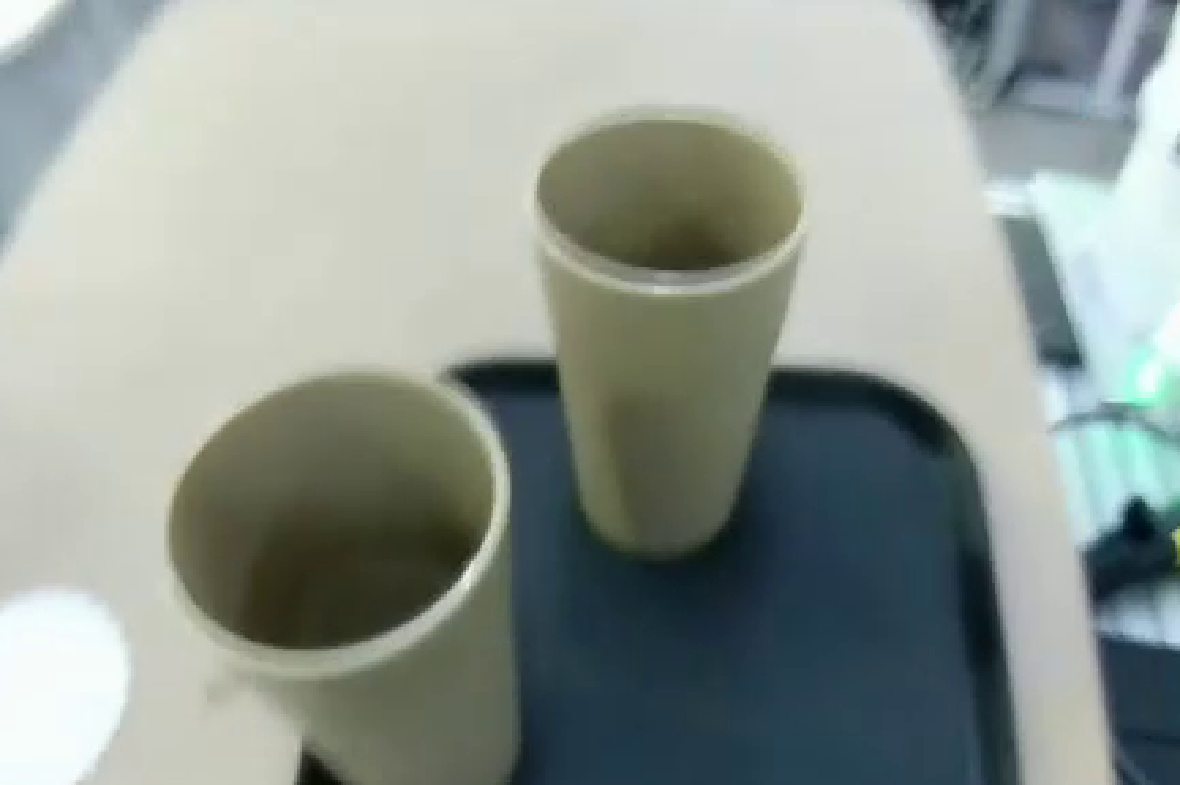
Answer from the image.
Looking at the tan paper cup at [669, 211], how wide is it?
Looks like 6.9 cm.
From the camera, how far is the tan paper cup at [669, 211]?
I'd estimate 33.0 cm.
